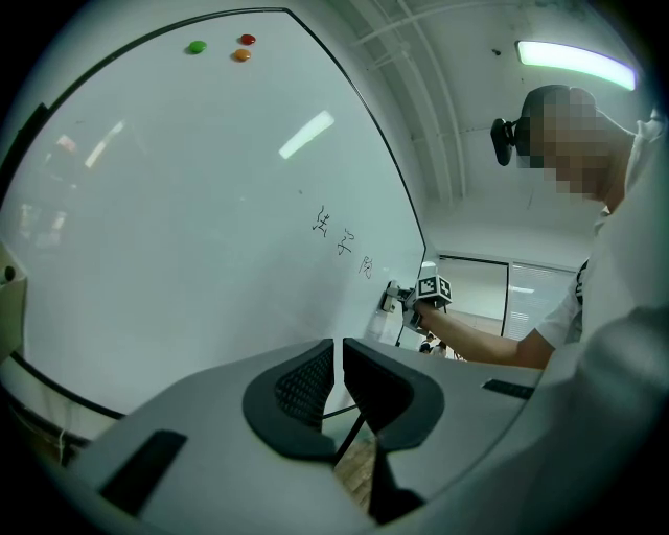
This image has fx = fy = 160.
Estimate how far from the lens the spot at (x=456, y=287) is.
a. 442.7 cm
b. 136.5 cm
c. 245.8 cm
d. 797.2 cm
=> c.
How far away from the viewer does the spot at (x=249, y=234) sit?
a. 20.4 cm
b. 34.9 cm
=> a.
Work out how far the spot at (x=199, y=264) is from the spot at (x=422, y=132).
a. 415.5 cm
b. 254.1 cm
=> b.
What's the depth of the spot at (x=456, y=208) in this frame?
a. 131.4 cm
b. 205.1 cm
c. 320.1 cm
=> b.
